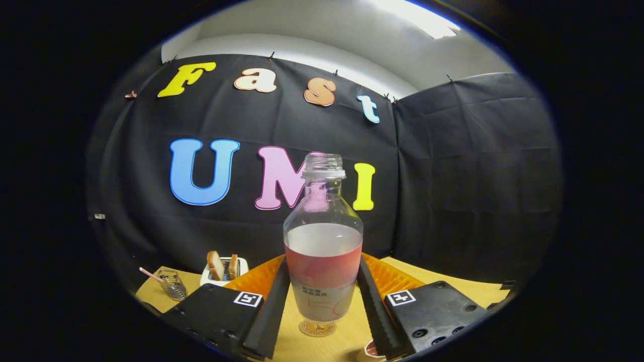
Relative to the camera, the point at (x=375, y=82) sits at a depth of 1.18 m.
Between the bottle @ (x=323, y=251) and the point at (x=234, y=137), the one that lies farther from the camera is the point at (x=234, y=137).
As the crow flies, the point at (x=375, y=82) to the point at (x=378, y=88) is 0.09 m.
